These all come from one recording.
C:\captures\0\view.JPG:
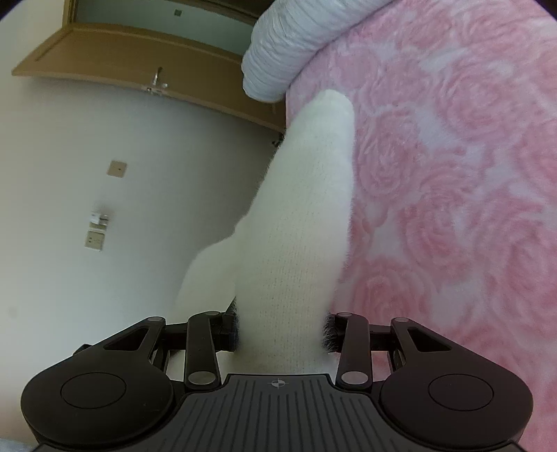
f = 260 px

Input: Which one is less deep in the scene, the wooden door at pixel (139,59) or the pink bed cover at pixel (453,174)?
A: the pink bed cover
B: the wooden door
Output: A
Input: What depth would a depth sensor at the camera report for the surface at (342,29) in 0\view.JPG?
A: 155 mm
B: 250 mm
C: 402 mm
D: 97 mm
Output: C
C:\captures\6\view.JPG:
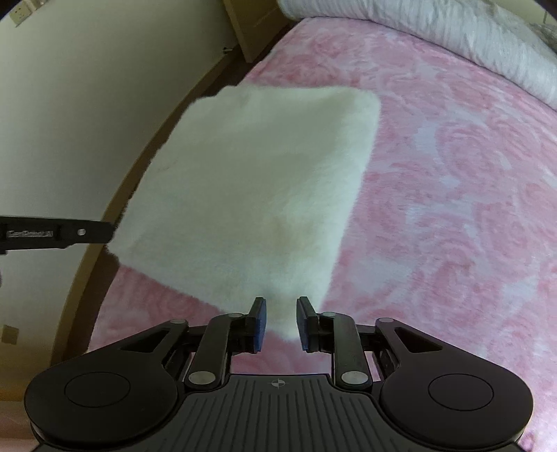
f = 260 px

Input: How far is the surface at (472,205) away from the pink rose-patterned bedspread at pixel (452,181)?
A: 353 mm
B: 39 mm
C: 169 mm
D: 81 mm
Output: B
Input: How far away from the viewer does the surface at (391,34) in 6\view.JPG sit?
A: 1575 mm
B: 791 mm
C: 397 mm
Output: C
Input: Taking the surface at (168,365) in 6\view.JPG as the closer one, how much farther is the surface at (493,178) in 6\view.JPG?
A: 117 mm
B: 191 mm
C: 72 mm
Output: B
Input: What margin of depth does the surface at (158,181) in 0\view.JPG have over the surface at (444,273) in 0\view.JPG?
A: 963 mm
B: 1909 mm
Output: A
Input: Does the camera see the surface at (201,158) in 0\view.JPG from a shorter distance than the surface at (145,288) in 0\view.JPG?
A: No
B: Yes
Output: A
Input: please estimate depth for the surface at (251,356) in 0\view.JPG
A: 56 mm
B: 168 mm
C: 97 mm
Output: C
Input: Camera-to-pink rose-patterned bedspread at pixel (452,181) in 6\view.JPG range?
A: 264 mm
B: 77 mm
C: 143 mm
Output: A
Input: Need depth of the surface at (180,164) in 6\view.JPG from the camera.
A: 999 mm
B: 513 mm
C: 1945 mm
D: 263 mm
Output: D
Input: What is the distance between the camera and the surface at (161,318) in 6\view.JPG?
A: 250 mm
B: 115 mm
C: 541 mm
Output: A
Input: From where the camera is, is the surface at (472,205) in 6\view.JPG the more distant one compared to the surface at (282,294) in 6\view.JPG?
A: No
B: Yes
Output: B
